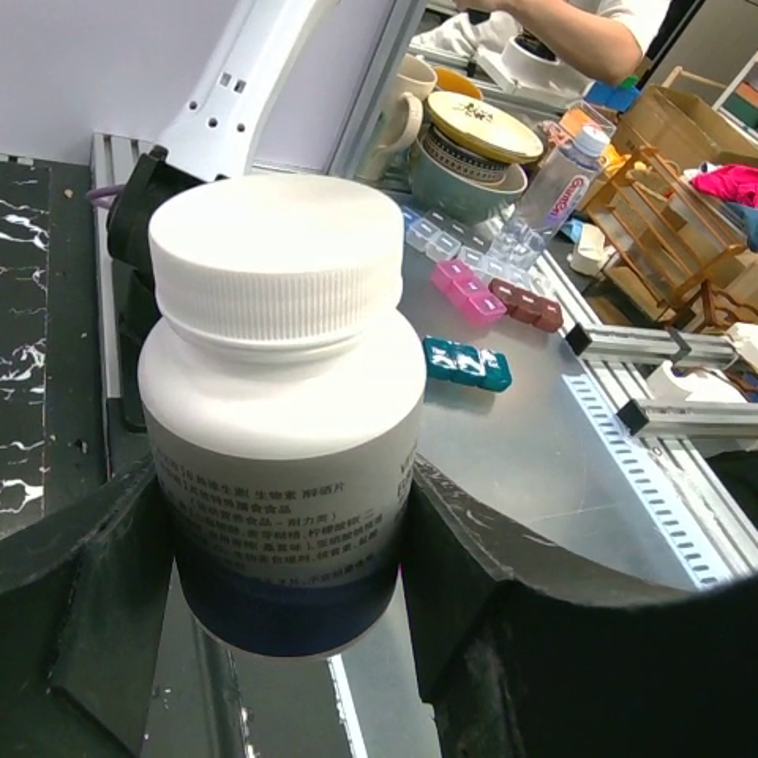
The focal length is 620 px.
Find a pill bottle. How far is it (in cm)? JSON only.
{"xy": [281, 362], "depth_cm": 8.8}
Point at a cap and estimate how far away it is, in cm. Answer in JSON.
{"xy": [267, 259], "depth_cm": 8.3}
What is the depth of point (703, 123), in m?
3.174
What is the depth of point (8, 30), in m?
0.580
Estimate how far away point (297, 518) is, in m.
0.099
